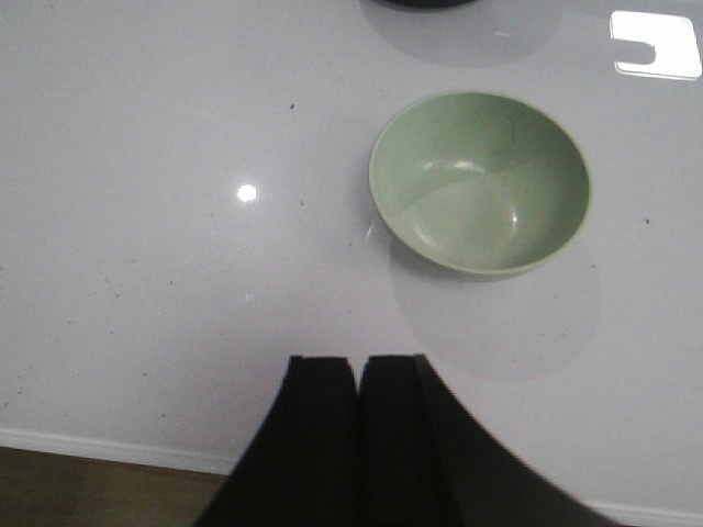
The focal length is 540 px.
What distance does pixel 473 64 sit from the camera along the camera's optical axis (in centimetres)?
45.1

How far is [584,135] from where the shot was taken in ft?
1.373

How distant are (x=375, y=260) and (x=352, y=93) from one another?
0.149 metres

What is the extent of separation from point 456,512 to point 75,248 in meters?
0.363

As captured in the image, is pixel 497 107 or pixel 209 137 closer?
pixel 497 107

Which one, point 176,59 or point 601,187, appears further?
point 176,59

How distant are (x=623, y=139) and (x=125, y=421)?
15.74 inches

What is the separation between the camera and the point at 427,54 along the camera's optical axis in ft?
1.495

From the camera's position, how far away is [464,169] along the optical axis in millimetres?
406

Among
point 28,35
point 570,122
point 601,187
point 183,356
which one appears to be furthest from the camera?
point 28,35

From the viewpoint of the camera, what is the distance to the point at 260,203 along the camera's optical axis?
15.32 inches

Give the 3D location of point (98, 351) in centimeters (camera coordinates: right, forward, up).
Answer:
(-15.6, 34.1, -6.3)

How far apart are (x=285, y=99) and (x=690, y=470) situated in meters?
0.369

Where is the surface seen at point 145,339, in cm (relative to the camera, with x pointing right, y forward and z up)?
(-12.8, 34.4, -5.6)

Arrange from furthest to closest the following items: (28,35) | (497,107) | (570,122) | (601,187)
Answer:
(28,35) → (570,122) → (601,187) → (497,107)

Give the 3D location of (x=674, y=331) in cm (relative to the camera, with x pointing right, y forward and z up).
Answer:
(20.8, 34.8, -5.1)

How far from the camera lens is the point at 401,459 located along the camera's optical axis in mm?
86

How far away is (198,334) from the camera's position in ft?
1.135

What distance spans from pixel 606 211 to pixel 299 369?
0.344 meters

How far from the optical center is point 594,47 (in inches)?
18.10

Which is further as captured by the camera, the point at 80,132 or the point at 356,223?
the point at 80,132

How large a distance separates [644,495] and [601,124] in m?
0.264

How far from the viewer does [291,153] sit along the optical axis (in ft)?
1.342
